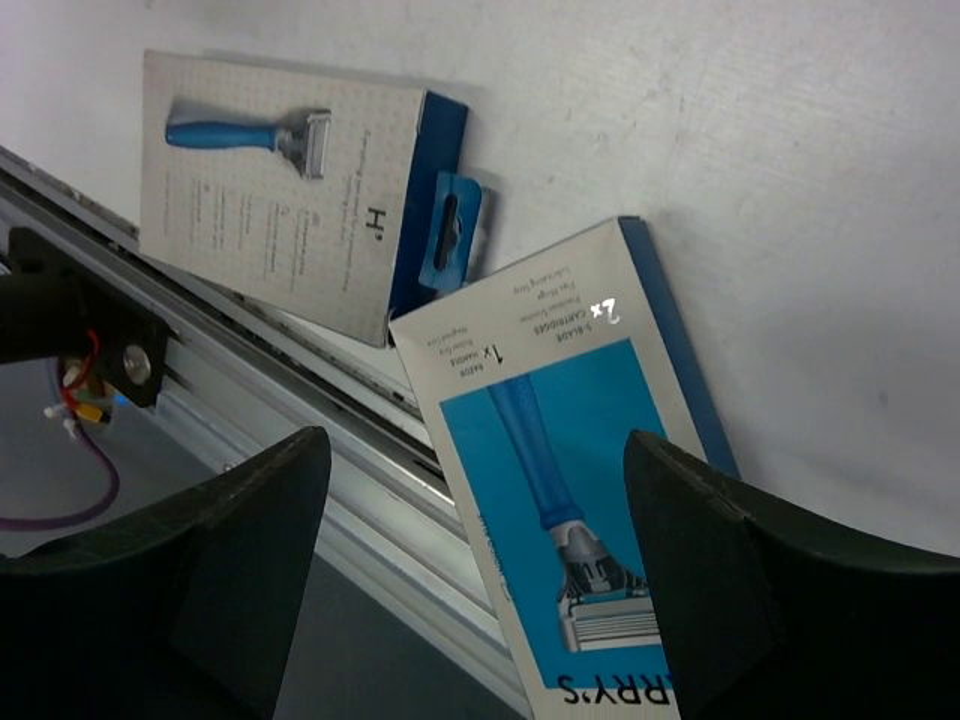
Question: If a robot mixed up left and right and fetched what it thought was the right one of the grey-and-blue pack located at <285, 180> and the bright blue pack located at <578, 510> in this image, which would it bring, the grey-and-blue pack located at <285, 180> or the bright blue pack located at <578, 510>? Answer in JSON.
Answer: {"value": "the grey-and-blue pack"}

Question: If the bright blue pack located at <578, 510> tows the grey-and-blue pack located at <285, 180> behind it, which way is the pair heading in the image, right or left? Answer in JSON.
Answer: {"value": "right"}

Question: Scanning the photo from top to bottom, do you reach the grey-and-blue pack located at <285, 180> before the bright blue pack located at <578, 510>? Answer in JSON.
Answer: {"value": "yes"}

